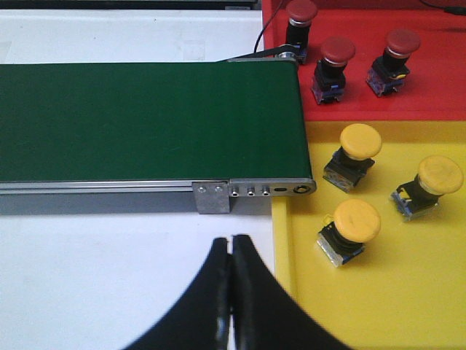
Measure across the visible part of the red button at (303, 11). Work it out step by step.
True size ≈ 3.5 cm
Edges: (287, 11), (317, 11)
Apparent size = 317 − 287 = 30 px
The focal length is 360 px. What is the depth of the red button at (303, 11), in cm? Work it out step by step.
Depth = focal length × true size / apparent size = 360 × 3.5 / 30 = 42.0 cm
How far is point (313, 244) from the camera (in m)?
0.36
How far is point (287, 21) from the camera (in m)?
0.54
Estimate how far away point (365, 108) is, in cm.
45.2
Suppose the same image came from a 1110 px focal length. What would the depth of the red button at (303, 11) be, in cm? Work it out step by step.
Depth = focal length × true size / apparent size = 1110 × 3.5 / 30 = 129.5 cm
